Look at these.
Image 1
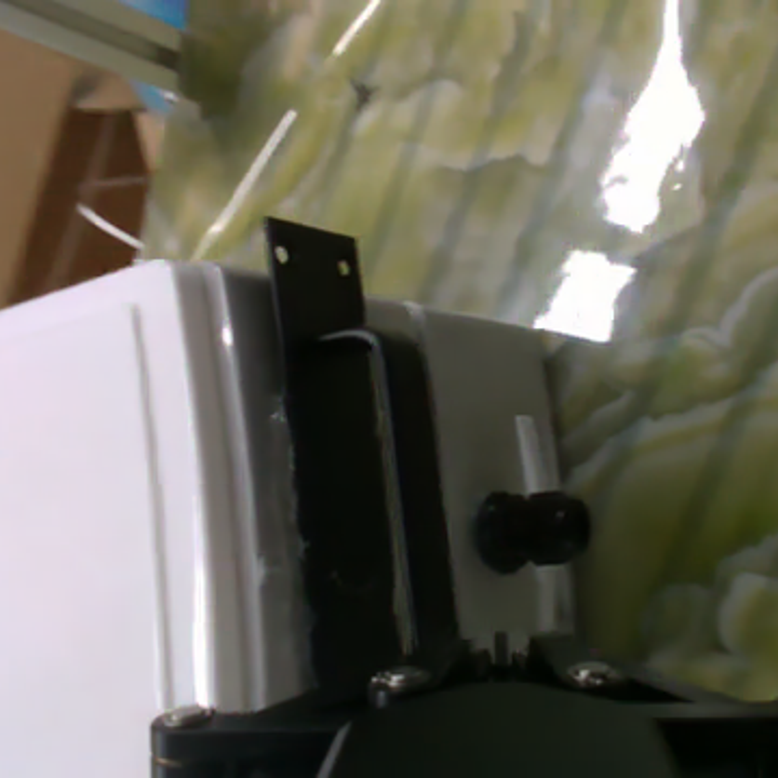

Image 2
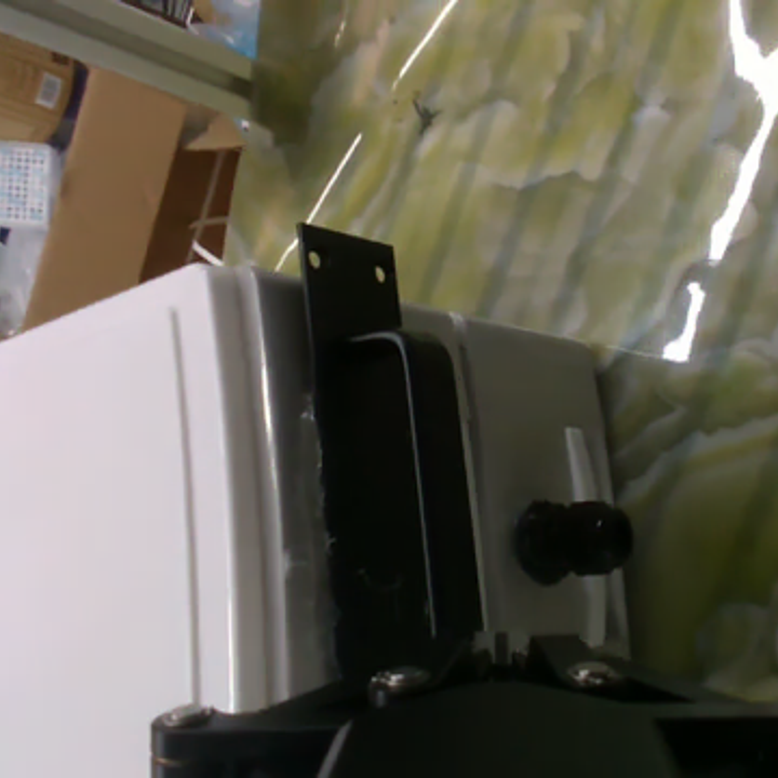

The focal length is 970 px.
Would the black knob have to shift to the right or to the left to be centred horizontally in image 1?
left

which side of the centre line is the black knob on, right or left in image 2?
right

